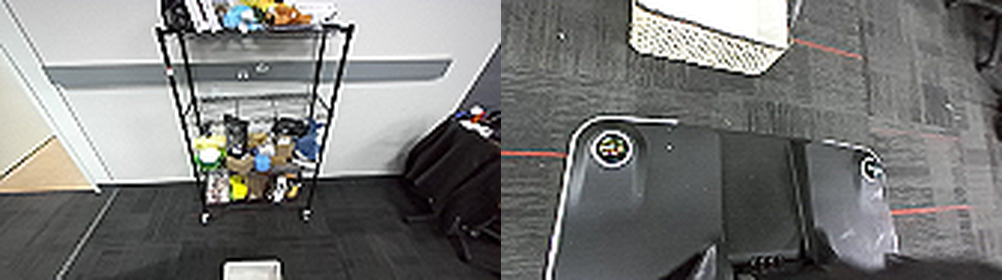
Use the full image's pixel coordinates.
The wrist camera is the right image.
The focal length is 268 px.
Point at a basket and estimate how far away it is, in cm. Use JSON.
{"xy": [711, 34], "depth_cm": 64.2}
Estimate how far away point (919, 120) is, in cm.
121.1
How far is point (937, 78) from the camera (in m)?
1.331
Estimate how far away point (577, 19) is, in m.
0.656
